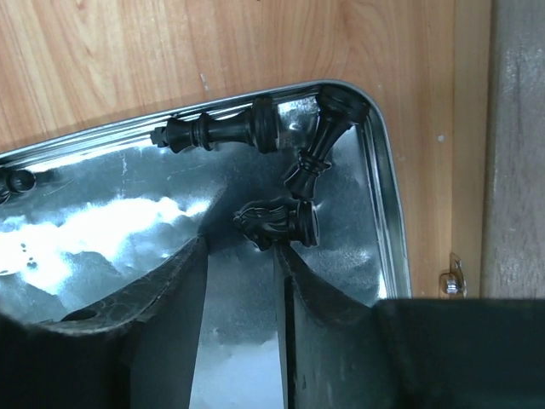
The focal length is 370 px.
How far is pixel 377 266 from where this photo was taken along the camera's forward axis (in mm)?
154

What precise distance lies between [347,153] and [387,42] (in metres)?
0.041

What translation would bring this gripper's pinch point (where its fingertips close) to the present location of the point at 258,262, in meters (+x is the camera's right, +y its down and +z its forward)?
(0.008, 0.007, 0.004)

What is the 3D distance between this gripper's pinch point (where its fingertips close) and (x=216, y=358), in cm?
5.9

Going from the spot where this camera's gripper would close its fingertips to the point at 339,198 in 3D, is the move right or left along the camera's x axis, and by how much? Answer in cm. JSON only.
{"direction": "right", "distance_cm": 4.0}

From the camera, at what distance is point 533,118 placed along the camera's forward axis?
11.5 centimetres

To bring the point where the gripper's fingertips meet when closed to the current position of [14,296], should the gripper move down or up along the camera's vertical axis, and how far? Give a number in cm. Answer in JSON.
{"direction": "down", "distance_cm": 2.4}

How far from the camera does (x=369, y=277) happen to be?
0.511 ft

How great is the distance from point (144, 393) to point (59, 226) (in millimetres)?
103

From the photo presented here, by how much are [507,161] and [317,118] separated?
62 mm

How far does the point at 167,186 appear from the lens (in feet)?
0.467

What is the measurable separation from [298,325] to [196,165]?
3.16 inches

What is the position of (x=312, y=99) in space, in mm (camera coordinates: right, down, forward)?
(14, -37, 128)

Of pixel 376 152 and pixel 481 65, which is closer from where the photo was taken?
pixel 481 65

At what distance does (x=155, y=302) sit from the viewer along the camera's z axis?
0.275 ft

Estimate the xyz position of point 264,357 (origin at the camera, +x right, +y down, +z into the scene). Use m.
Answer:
(-0.004, 0.070, 0.168)

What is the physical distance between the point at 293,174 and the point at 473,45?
71 millimetres

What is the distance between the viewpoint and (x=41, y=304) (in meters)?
0.159

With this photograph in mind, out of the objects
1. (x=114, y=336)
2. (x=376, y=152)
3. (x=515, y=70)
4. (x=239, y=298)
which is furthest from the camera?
(x=239, y=298)

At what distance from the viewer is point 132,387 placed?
0.064 meters

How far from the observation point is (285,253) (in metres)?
0.127

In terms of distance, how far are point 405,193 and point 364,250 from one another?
28mm

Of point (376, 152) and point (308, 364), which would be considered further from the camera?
point (376, 152)

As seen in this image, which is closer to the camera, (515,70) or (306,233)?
(515,70)

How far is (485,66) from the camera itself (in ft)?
0.374

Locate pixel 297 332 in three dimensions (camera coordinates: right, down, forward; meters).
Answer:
(0.006, 0.029, 0.084)

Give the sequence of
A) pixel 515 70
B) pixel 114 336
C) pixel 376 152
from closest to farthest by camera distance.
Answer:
pixel 114 336, pixel 515 70, pixel 376 152
